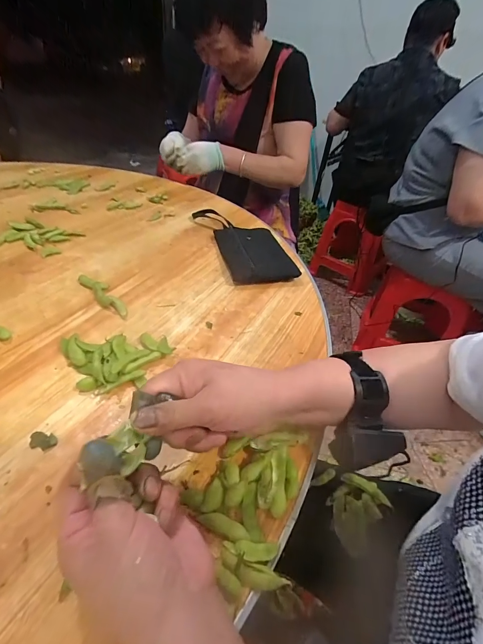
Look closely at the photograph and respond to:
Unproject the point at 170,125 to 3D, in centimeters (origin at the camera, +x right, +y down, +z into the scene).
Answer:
(-38.5, -107.1, 175.1)

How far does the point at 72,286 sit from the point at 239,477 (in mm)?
366

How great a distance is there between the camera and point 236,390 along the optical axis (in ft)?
0.786

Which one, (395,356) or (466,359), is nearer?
(466,359)

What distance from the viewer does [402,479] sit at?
1.022 metres

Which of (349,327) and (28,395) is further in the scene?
(349,327)

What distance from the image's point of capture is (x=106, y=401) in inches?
13.23

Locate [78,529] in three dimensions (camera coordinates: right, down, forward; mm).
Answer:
(-104, 132, 204)

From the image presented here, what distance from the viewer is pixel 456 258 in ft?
3.276

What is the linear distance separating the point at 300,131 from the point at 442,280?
0.657 meters

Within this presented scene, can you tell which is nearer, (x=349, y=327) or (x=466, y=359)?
(x=466, y=359)

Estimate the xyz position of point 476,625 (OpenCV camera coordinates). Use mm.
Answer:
(135, 174, 184)

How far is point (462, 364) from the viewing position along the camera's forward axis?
0.295 meters

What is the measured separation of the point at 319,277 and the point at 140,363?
1.560 metres

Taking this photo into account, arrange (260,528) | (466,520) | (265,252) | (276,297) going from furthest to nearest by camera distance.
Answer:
(265,252) → (276,297) → (260,528) → (466,520)

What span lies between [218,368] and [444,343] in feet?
0.837

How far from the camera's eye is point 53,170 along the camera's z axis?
809mm

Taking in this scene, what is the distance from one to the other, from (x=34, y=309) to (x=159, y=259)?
0.660 feet

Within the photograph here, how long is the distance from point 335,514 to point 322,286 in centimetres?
148.1

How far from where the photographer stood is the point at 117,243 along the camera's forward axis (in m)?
0.572

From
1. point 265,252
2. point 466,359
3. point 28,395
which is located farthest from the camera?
point 265,252

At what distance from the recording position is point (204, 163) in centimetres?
82.7

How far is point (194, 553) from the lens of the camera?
0.207 metres
